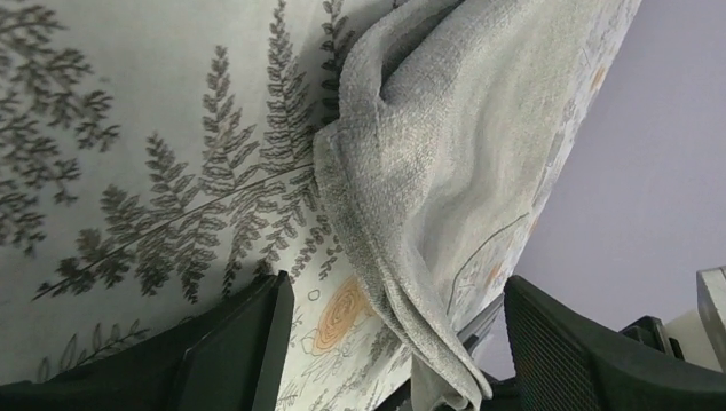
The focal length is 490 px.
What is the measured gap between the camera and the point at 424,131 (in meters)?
0.14

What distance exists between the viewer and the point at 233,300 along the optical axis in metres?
0.12

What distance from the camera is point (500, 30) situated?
16.7cm

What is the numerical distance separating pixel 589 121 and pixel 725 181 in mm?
223

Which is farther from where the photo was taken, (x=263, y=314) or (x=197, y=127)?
(x=263, y=314)

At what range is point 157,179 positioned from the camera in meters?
0.10

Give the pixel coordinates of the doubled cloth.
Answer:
[451, 157]

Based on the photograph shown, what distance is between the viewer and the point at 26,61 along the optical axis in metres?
0.07

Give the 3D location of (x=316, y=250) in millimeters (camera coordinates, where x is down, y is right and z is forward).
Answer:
(15, -15, 168)

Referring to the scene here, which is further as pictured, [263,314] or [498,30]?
[498,30]

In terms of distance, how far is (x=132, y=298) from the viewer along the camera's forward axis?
4.17 inches

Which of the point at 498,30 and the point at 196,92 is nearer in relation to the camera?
the point at 196,92

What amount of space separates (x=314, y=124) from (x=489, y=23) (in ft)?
0.23

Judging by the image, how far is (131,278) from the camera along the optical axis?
10.3 cm

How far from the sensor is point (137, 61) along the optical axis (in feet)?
0.28

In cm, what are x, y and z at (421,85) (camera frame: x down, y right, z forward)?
(-3.3, 1.7, 13.6)

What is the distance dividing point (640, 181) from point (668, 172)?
0.04 metres

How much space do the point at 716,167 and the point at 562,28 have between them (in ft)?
2.01
